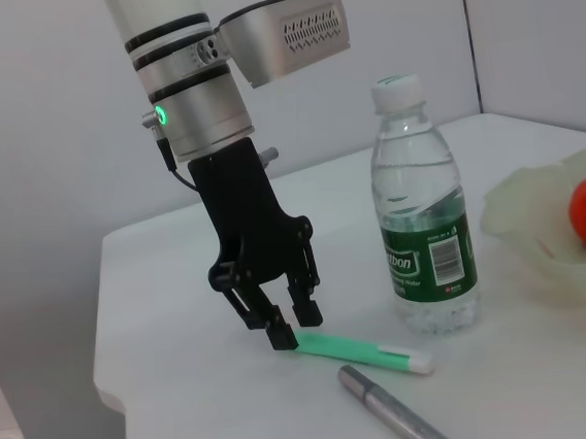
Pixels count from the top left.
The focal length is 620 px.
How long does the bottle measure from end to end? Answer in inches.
7.0 in
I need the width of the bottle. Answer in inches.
2.3 in
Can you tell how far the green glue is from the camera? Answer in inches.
16.7 in
